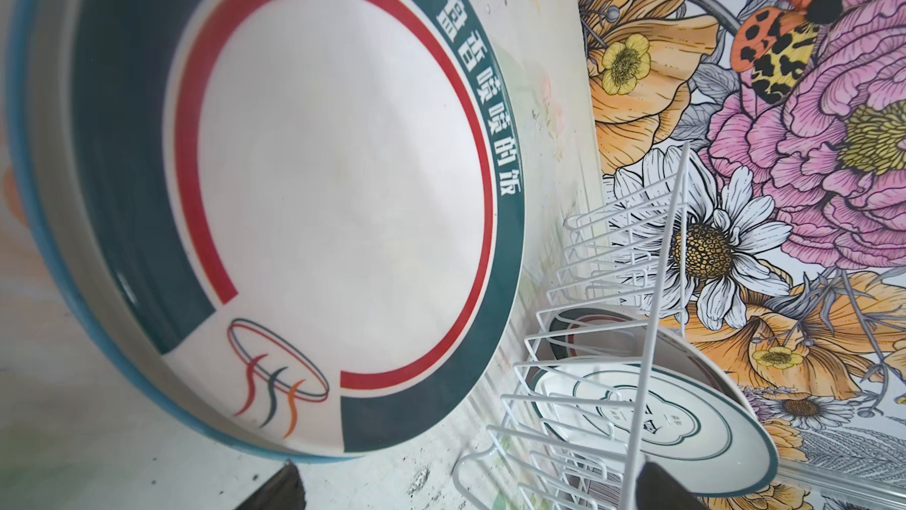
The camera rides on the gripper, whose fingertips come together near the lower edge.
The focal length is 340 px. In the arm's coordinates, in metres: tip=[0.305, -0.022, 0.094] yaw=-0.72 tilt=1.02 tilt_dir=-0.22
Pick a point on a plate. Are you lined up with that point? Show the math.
Plate: pixel (341, 209)
Spot straight below the gripper: (352, 439)
Error right in the picture ≈ 0.015 m, after correcting for the viewing angle (in raw pixels, the point is left of the landing spot)
Error up in the picture ≈ 0.082 m
Picture right, in the arm's axes = (cos(yaw), sin(yaw)) = (cos(-0.72), sin(-0.72)) = (0.752, -0.659)
Picture up, in the arm's axes = (-sin(yaw), cos(yaw)) = (0.659, 0.752)
Move = error right × picture right + error up × picture up = 0.015 × (0.752, -0.659) + 0.082 × (0.659, 0.752) = (0.065, 0.052) m
Goal = tip + move = (0.305, -0.022) + (0.065, 0.052) = (0.370, 0.030) m
Length of the move = √(0.065² + 0.052²) = 0.083 m
Lined up (within 0.02 m)? 0.083 ≥ 0.02, so no
